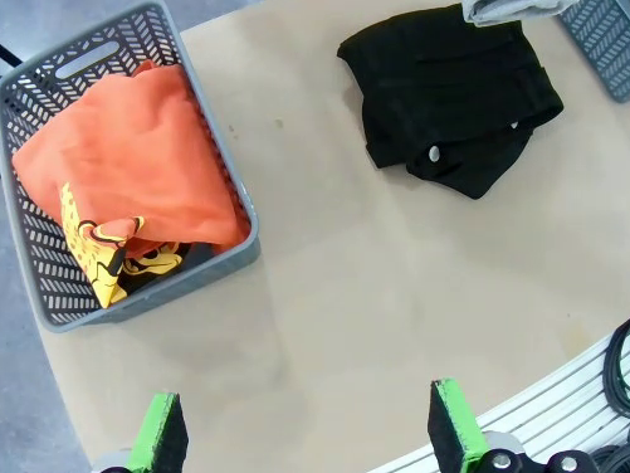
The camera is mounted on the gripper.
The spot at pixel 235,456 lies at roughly 0.46 meters from the camera.
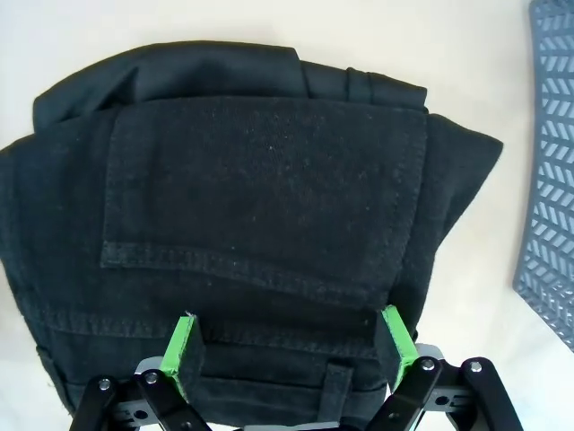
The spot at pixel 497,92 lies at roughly 0.19 meters from the camera.
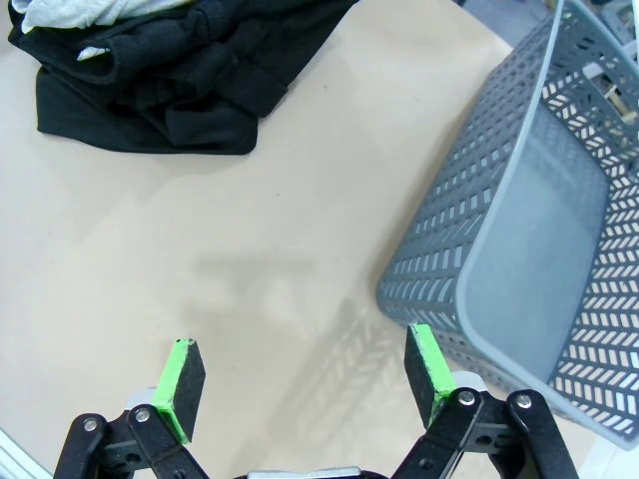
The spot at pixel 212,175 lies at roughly 0.25 meters from the camera.
